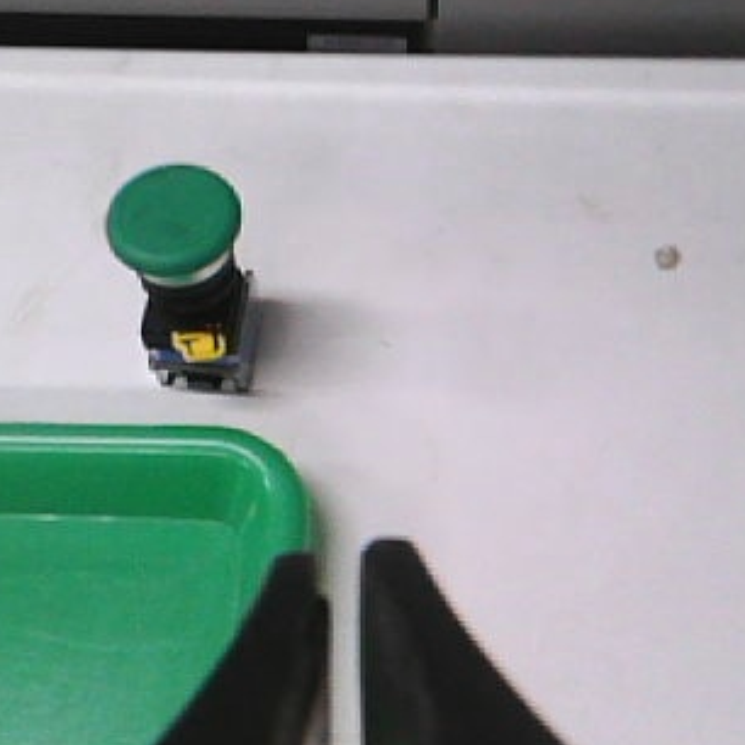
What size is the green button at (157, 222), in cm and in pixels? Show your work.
Physical size ~ 3.6 cm
Endpoints: (108, 222), (239, 222)
Size in the image = 239 - 108 = 131 px
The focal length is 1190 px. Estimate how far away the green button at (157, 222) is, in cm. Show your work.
Distance = focal length * physical size / size in the image = 1190 * 3.6 / 131 = 32.7 cm
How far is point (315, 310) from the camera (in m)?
0.396
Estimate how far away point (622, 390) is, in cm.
37.4
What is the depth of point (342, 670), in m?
0.101
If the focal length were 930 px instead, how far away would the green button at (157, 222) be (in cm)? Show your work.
Distance = focal length * physical size / size in the image = 930 * 3.6 / 131 = 25.6 cm
